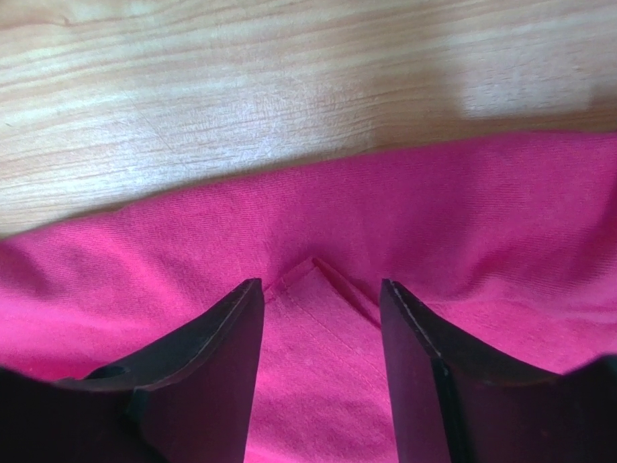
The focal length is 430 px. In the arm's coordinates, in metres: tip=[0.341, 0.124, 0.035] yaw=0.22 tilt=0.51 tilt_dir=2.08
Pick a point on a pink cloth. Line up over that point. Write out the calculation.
Pink cloth: at (560, 236)
Going straight down, the gripper lands at: (323, 279)
Gap right in the image ~ 0.072 m
Gap up in the image ~ 0.025 m
Image right, in the arm's axes = (cos(yaw), sin(yaw)) = (cos(0.22), sin(0.22)) = (0.976, 0.218)
Image up, in the arm's axes = (-sin(yaw), cos(yaw)) = (-0.218, 0.976)
Move = gap right * image right + gap up * image up = 0.072 * (0.976, 0.218) + 0.025 * (-0.218, 0.976) = (0.065, 0.040) m
Target = tip + move = (0.341, 0.124) + (0.065, 0.040) = (0.406, 0.164) m
Length of the move = sqrt(0.065**2 + 0.040**2) = 0.076 m
Lined up before moving (within 0.02 m)? 0.076 >= 0.02, so no
